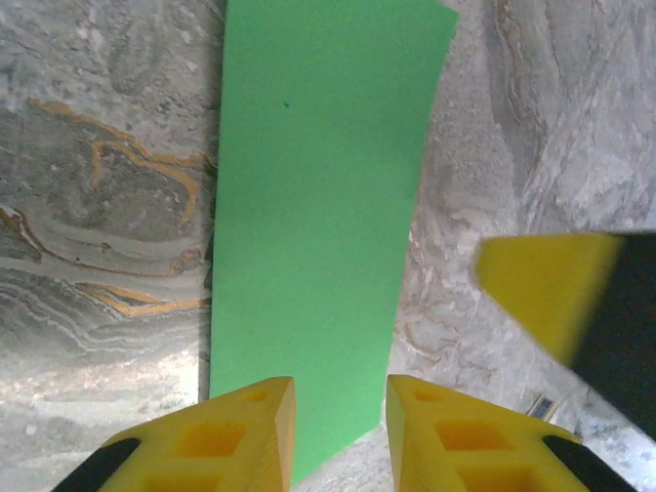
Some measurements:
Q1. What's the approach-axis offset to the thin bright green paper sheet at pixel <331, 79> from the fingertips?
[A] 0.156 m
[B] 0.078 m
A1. B

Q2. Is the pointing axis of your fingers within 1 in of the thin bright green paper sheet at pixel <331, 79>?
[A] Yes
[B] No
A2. B

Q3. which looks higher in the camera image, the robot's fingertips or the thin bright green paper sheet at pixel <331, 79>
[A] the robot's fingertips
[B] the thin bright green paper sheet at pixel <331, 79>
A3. B

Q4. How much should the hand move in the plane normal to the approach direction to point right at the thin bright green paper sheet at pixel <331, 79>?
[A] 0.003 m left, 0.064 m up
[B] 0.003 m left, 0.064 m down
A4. A

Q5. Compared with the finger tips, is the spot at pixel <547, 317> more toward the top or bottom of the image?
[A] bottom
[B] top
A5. B

